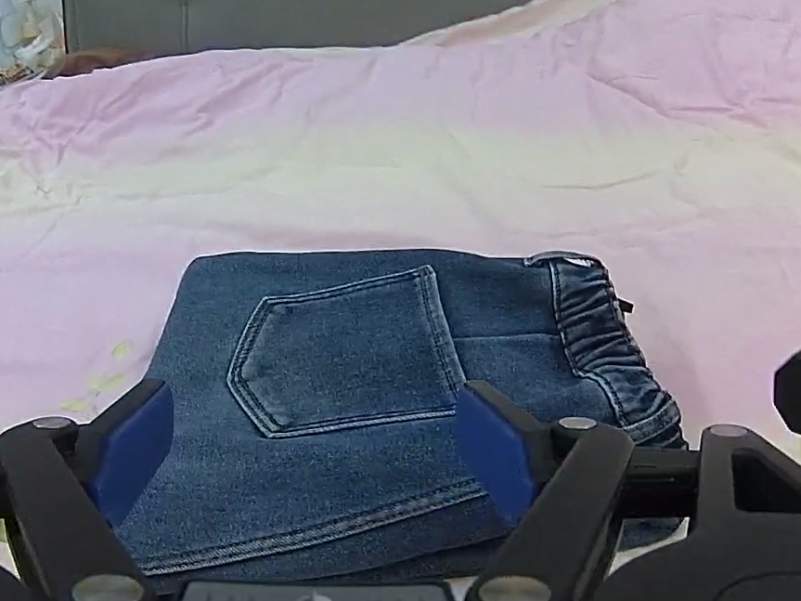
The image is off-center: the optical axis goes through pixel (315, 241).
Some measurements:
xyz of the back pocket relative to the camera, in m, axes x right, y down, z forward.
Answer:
[0.022, 0.082, 0.410]
